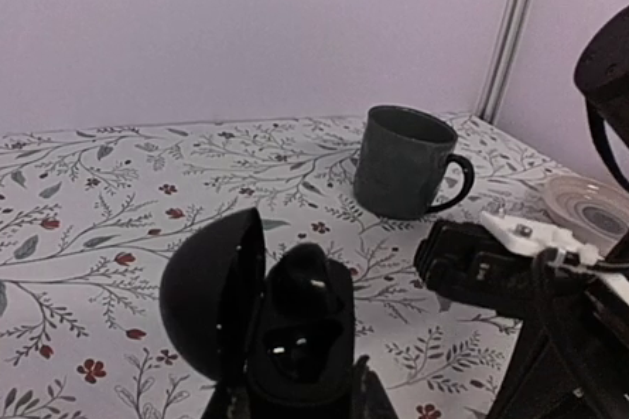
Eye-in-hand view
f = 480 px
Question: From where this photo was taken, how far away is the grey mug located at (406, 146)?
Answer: About 418 millimeters.

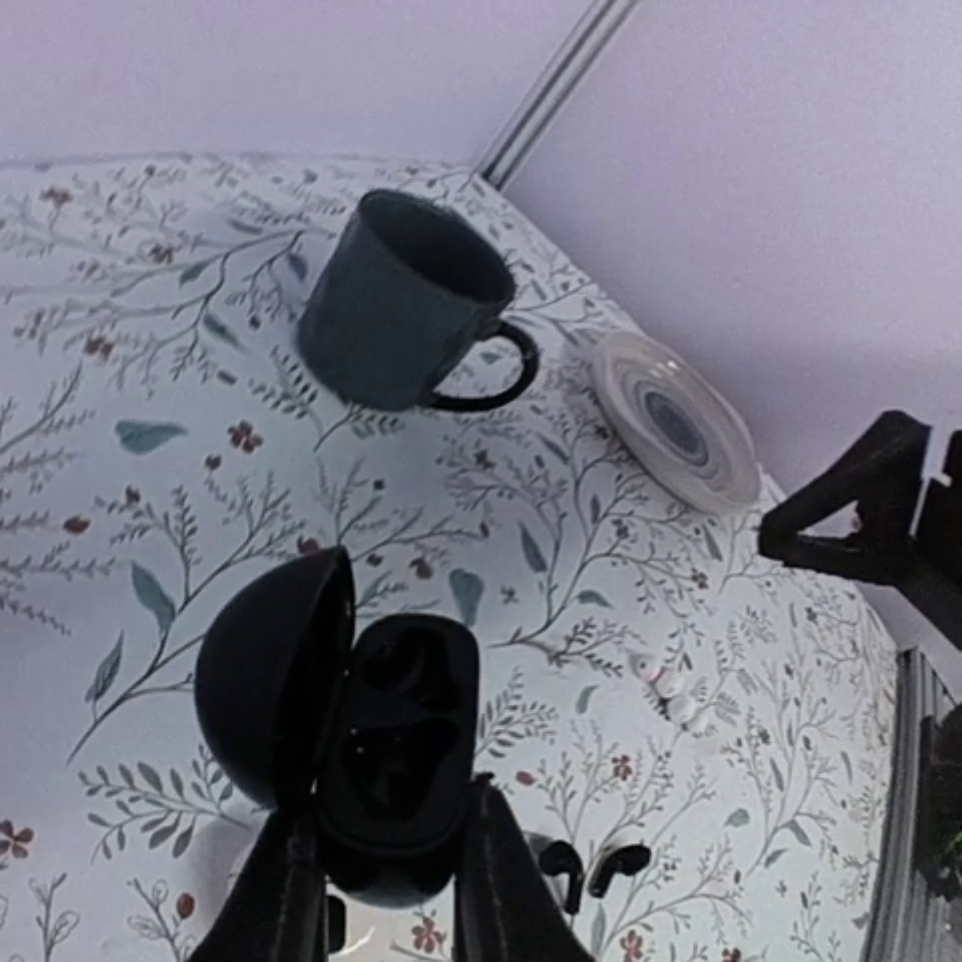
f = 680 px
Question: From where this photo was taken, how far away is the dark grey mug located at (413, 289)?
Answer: About 297 millimeters.

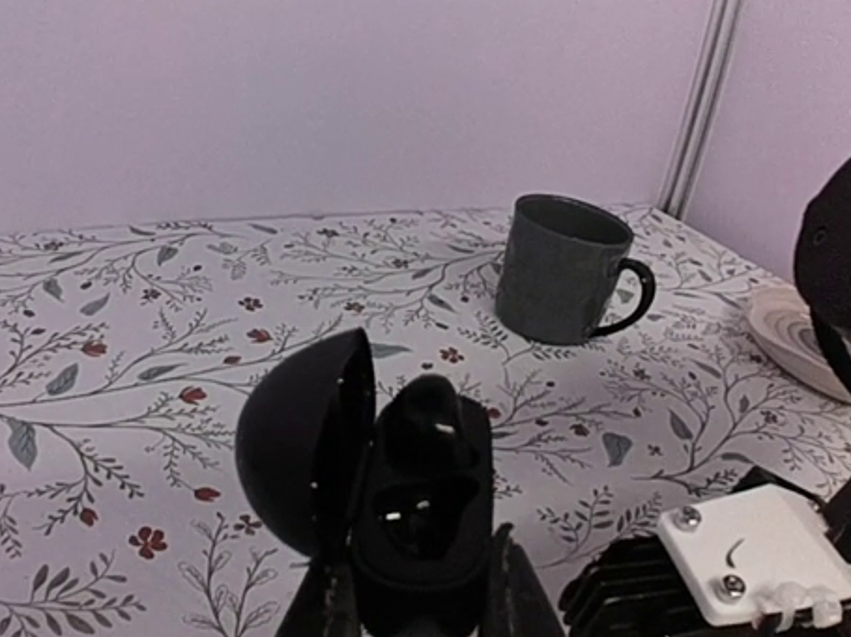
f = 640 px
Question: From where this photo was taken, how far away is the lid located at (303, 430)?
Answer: About 86 millimeters.

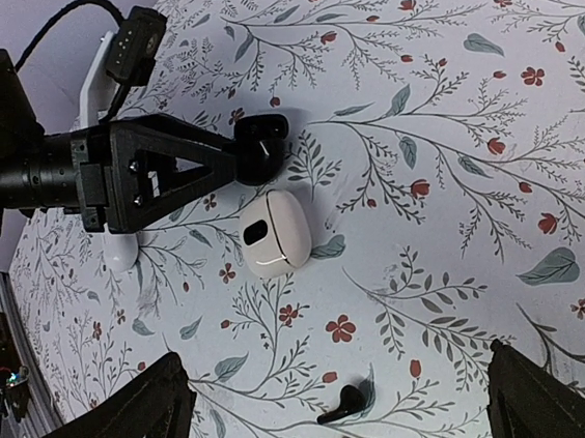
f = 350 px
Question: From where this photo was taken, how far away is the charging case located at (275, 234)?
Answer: About 204 millimeters.

